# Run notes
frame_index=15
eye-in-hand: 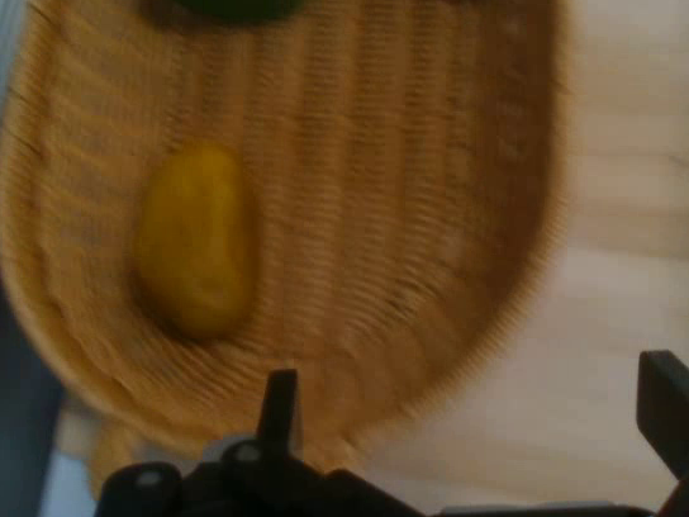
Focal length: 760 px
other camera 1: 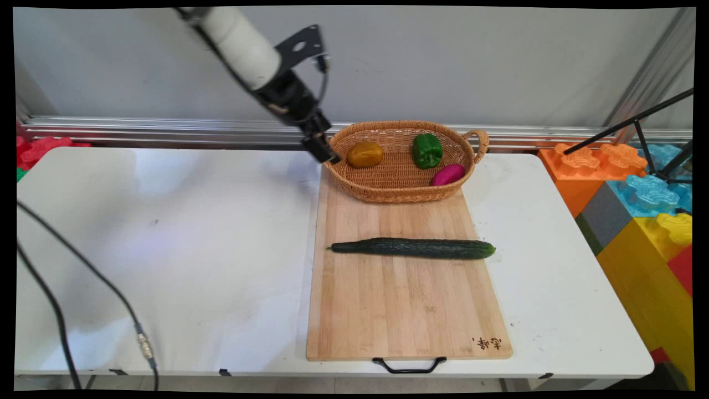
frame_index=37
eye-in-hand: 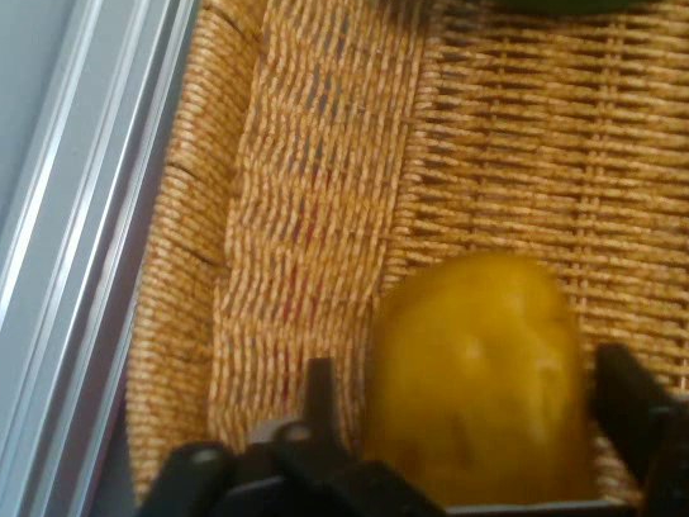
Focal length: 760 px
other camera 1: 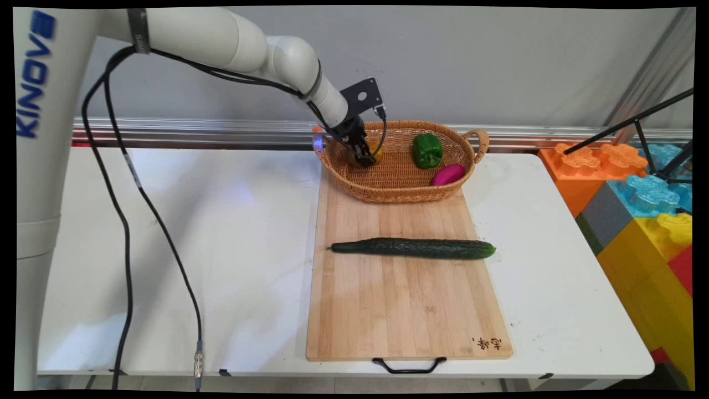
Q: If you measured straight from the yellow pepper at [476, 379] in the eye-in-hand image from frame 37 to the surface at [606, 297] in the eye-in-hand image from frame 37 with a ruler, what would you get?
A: approx. 5.8 cm
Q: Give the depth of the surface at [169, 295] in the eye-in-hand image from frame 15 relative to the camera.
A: approx. 37.4 cm
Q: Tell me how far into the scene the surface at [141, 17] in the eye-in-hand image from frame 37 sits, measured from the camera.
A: approx. 31.1 cm
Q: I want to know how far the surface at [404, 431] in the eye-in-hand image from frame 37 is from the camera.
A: approx. 19.6 cm
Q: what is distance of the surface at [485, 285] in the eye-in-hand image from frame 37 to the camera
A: approx. 20.2 cm
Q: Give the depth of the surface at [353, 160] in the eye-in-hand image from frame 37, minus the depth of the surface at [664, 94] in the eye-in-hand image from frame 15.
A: -13.9 cm
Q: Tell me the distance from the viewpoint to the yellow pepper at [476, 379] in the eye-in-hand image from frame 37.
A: approx. 19.2 cm
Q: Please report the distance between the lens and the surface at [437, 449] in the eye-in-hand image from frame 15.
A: approx. 36.8 cm
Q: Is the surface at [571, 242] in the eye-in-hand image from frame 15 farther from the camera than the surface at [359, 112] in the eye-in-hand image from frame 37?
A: yep
